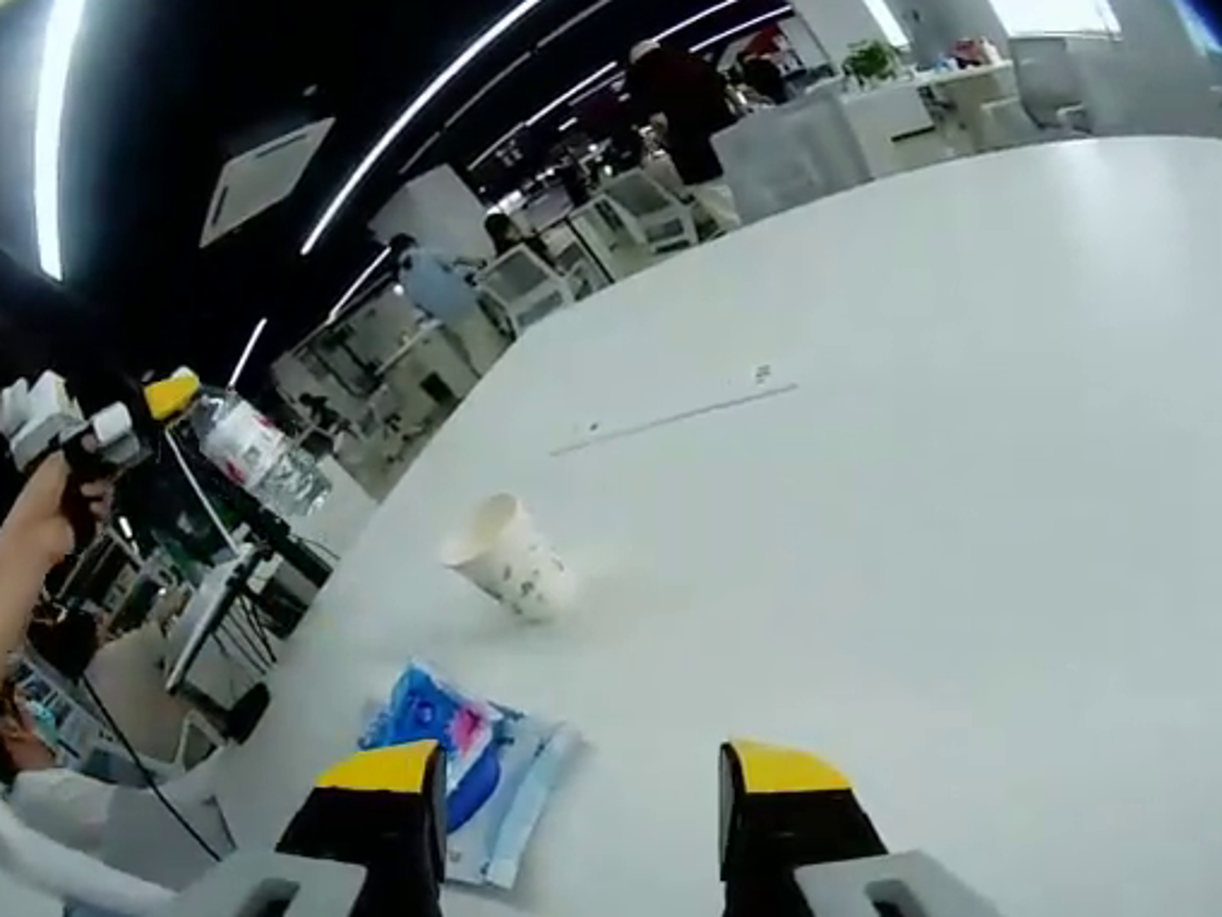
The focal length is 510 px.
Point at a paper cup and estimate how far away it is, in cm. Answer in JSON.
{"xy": [514, 553], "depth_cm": 33.5}
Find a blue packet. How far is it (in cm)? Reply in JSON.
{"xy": [464, 766], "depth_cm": 28.3}
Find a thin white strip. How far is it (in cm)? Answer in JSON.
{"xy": [678, 409], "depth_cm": 46.9}
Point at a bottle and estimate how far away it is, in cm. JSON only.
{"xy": [248, 447], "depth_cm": 35.1}
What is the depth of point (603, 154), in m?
2.691
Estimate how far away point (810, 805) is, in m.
0.071
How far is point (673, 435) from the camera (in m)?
0.442
